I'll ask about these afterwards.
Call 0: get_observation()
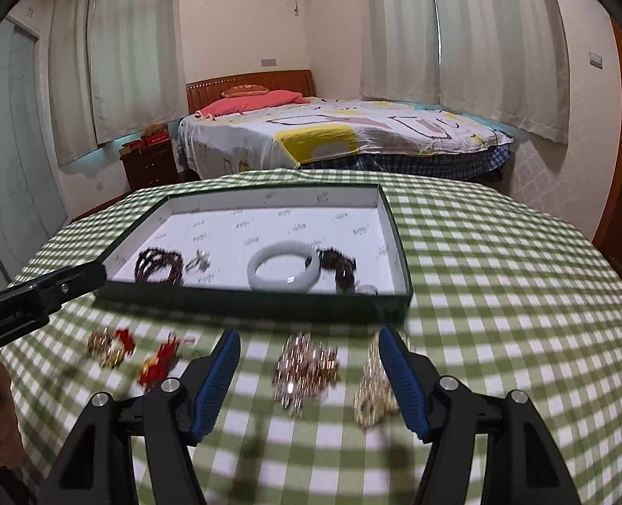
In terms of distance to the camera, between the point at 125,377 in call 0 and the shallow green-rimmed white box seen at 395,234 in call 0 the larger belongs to the shallow green-rimmed white box seen at 395,234 in call 0.
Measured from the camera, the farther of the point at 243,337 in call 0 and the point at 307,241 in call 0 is the point at 307,241 in call 0.
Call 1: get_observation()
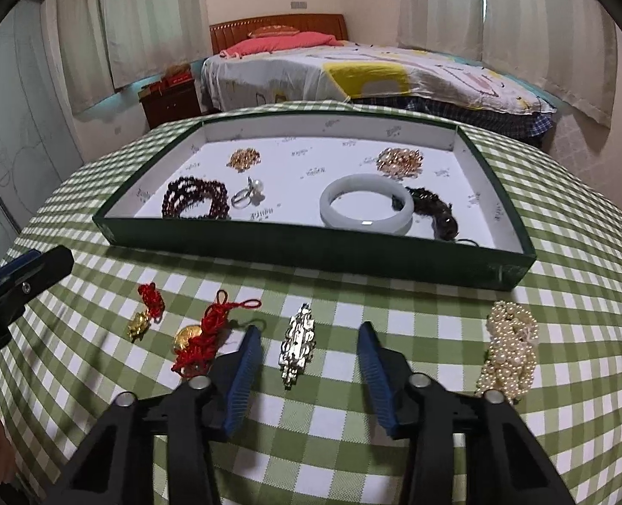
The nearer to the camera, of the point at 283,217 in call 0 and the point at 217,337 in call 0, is the point at 217,337 in call 0.
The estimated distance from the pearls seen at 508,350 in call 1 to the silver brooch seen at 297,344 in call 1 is 0.108 m.
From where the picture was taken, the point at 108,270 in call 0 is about 0.251 m away.
